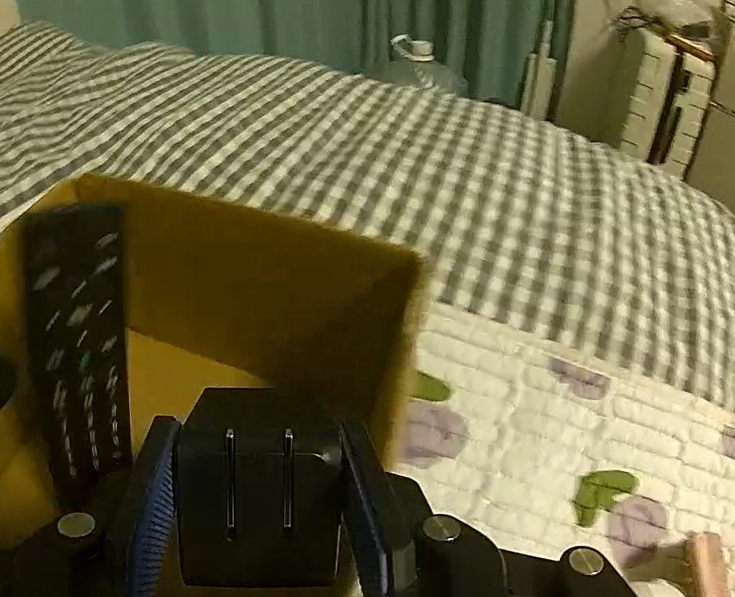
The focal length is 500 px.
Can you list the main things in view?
Remote, open box, black plug-like block, gripper, checked bedding, floral quilt, clear jug, curtain, radiator

Of pixel (150, 470) and pixel (559, 318), which sits deeper in the scene? Tell me briefly.
pixel (559, 318)

How far does the camera sit from the black charger plug @ (260, 503) in inches? Tell me briefly.
It's about 4.0 inches away.

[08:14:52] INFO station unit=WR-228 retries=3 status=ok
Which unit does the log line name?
WR-228

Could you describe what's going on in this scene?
A gripper is holding a black block with two metal prongs near an open yellowish-brown box that has a black remote in it. The box is on a white quilt with purple and green shapes, next to rumpled checked bedding. Behind the bed are a teal curtain, a clear plastic jug and a pale radiator.

I'd like the distance from the camera to the remote @ (79, 341). Answer in inches. Tell me briefly.
6.3 inches, roughly.

